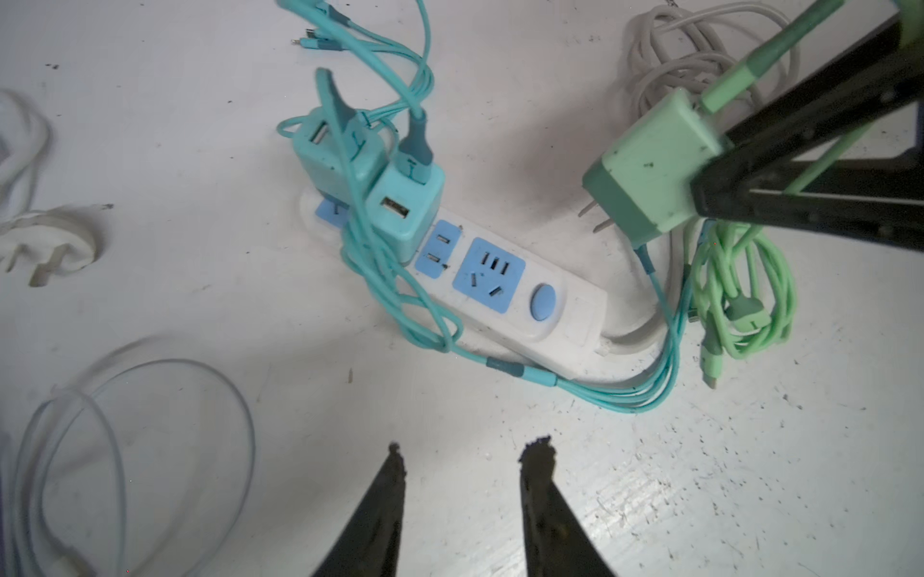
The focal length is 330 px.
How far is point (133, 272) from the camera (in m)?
0.200
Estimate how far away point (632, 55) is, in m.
0.287
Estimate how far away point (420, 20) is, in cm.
28.2
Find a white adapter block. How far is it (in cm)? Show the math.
Pixel: (559, 341)
Opposite edges: (489, 336), (532, 253)
Size in pixels = sqrt((532 - 489)^2 + (336 - 253)^2) = 93 px
Physical size ≈ 5.3 cm
Depth = focal length * physical size / size in pixels = 330 * 5.3 / 93 = 18.8 cm
